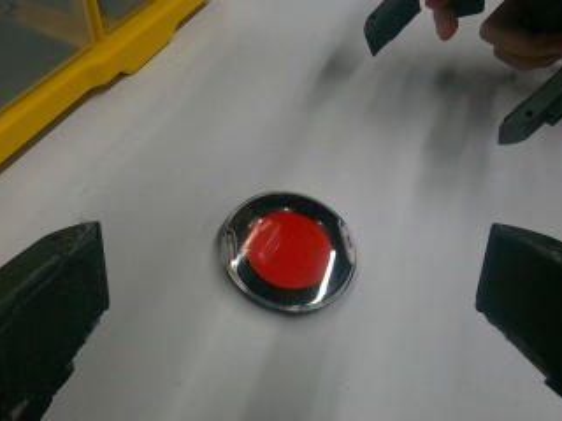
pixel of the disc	288,251
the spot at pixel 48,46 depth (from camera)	18.4 cm
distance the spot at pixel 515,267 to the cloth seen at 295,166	not found
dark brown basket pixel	no dark brown basket in view
